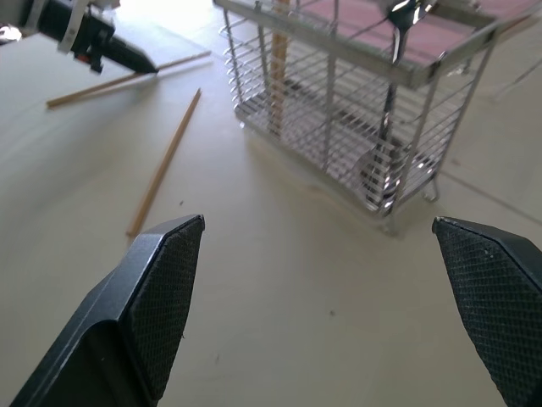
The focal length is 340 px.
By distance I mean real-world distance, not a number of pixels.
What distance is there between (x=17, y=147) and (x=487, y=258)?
1.591 ft

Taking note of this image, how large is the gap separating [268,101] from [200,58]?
0.770 ft

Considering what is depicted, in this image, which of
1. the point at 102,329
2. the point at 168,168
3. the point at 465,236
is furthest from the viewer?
the point at 168,168

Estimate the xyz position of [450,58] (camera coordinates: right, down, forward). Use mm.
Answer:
(99, -77, 177)

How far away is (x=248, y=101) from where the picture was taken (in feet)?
1.251

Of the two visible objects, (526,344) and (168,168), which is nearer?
(526,344)

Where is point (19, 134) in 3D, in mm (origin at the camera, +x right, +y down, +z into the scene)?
(-313, -87, 417)

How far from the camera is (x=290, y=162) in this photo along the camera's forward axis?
0.331m

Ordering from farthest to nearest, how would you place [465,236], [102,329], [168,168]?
1. [168,168]
2. [465,236]
3. [102,329]

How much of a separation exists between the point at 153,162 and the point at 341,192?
0.198 m

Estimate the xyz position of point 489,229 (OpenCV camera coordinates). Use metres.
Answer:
(0.055, 0.006, 0.082)

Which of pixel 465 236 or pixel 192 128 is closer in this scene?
pixel 465 236

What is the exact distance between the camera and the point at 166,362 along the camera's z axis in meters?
0.072

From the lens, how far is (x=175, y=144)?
14.59 inches

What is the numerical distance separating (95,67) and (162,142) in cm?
17.4

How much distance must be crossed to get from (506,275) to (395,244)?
0.191 metres

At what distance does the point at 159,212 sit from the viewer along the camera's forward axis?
30.6cm

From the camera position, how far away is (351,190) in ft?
0.944

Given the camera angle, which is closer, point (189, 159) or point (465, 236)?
point (465, 236)

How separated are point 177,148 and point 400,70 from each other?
25.4cm

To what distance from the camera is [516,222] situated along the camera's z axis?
0.856 ft

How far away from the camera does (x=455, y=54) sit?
176 mm

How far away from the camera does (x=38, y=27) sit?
15.34 inches
